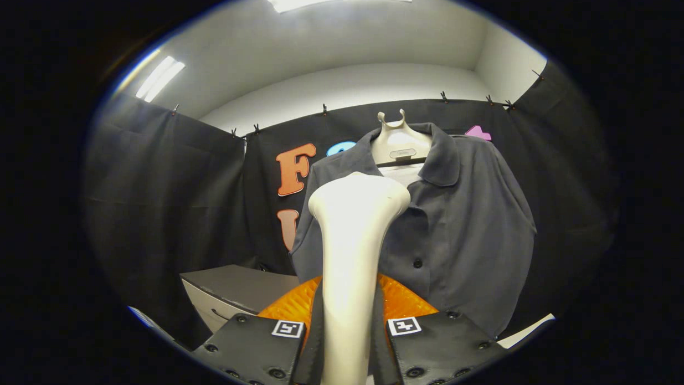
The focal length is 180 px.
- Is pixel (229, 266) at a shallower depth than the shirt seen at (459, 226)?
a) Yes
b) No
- b) No
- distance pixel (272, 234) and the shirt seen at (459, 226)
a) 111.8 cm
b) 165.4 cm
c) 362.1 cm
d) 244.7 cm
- a) 111.8 cm
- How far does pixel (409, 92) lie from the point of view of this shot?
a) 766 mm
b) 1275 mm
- b) 1275 mm
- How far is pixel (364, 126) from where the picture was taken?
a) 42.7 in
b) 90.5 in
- a) 42.7 in
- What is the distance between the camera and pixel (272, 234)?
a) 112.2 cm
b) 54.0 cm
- a) 112.2 cm
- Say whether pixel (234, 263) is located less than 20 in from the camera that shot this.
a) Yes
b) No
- b) No
